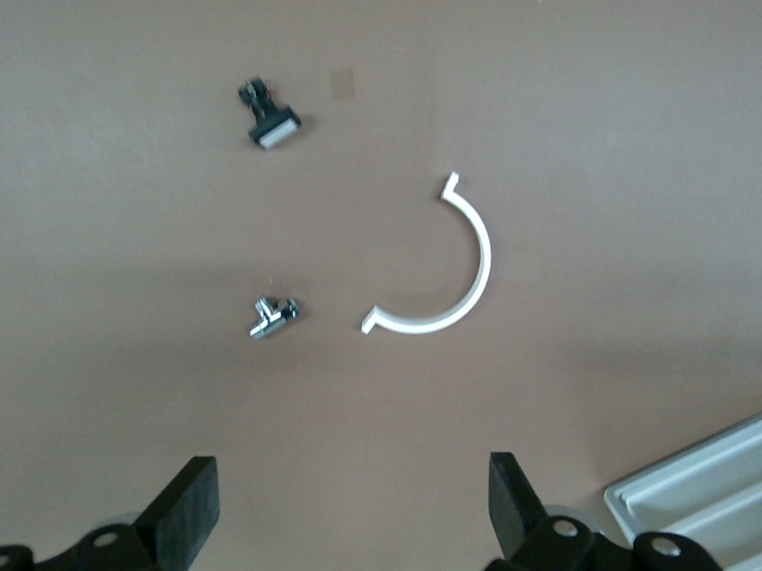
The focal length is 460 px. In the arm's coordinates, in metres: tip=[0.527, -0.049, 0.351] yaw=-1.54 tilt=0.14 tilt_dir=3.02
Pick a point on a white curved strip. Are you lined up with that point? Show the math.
White curved strip: pixel (413, 326)
Where the gripper would land: (382, 274)
Offset right in the picture ~ 0.034 m
Offset up in the picture ~ -0.057 m
Picture right, in the arm's axes = (cos(yaw), sin(yaw)) = (cos(-1.54), sin(-1.54)) = (0.031, -1.000)
Picture up, in the arm's axes = (-sin(yaw), cos(yaw)) = (1.000, 0.031)
Move = offset right * picture right + offset up * picture up = 0.034 * (0.031, -1.000) + (-0.057) * (1.000, 0.031) = (-0.056, -0.036) m
New position = tip + move = (0.527, -0.049) + (-0.056, -0.036) = (0.471, -0.085) m
Length of the move = sqrt((-0.056)**2 + (-0.036)**2) = 0.067 m
Lined up (within 0.02 m)? 0.067 >= 0.02, so no
